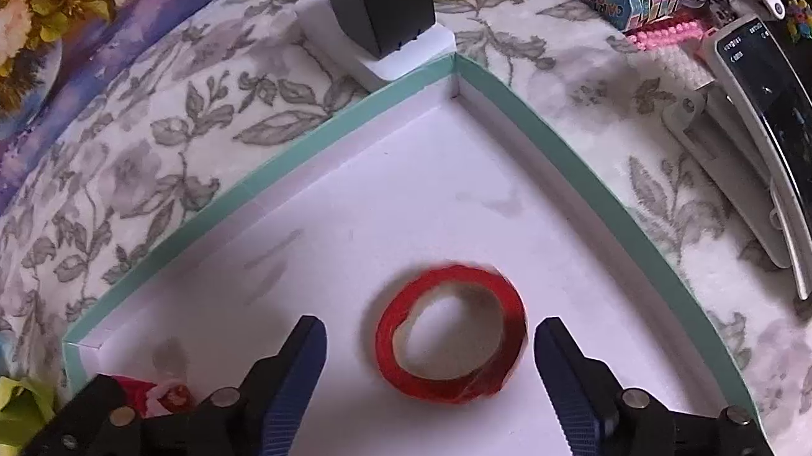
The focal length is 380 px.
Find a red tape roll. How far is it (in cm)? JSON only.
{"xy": [483, 381], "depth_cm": 13.8}
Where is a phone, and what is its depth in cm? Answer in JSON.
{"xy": [735, 53], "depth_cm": 11.8}
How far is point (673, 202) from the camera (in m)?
0.160
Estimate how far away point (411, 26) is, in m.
0.172
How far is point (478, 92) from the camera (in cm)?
18.0
